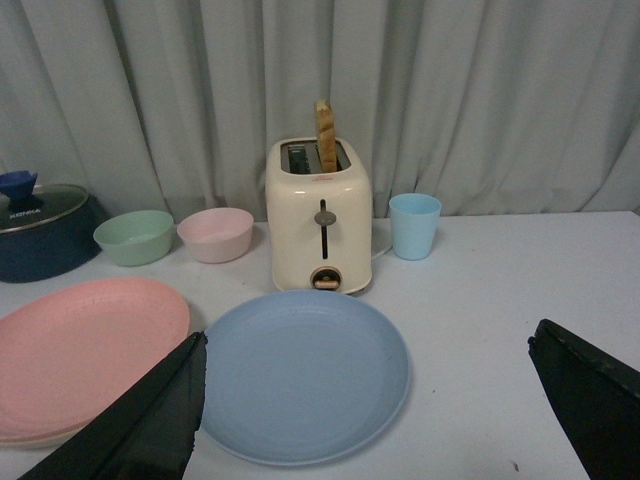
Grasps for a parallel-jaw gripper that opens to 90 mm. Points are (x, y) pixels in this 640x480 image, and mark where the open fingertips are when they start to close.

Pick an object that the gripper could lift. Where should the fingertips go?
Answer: [[382, 225], [442, 232]]

